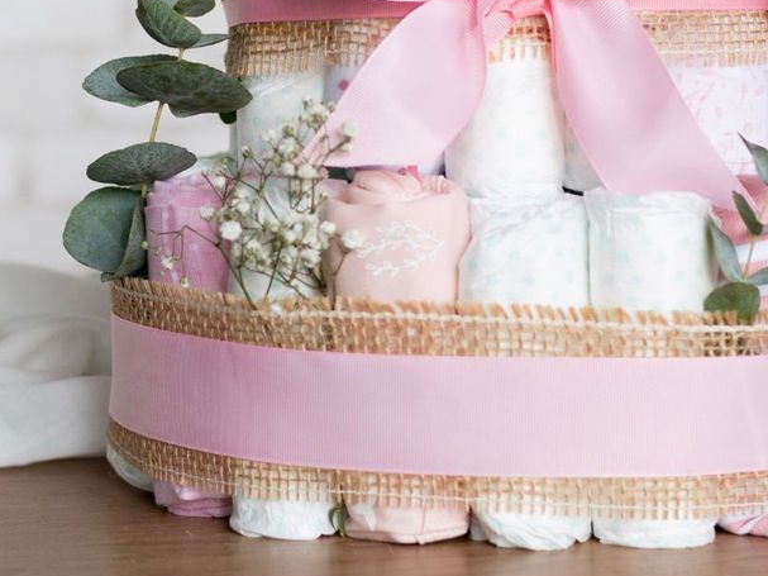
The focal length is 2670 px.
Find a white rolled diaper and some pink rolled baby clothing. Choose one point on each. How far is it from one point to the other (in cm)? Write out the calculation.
White rolled diaper: pixel (650, 282), depth ≈ 130.8 cm
Pink rolled baby clothing: pixel (399, 269), depth ≈ 131.8 cm
Gap in the image plane ≈ 12.3 cm
Depth gap = 131.8 - 130.8 = 1.0 cm
Distance = sqrt(gap in the image plane^2 + depth gap^2) = sqrt(12.3^2 + 1.0^2) = 12.3 cm
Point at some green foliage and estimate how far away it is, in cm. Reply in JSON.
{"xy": [147, 158], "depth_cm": 141.3}
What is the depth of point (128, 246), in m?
1.42
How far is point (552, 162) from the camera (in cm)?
136.7
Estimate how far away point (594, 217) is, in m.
1.32
